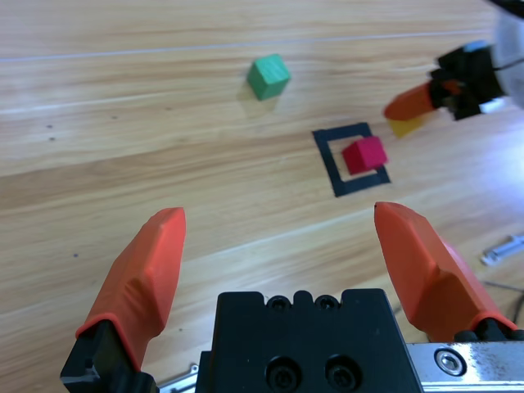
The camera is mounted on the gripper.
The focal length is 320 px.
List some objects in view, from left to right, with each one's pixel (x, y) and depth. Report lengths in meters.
- green cube: [268, 76]; 0.422 m
- red cube: [367, 154]; 0.433 m

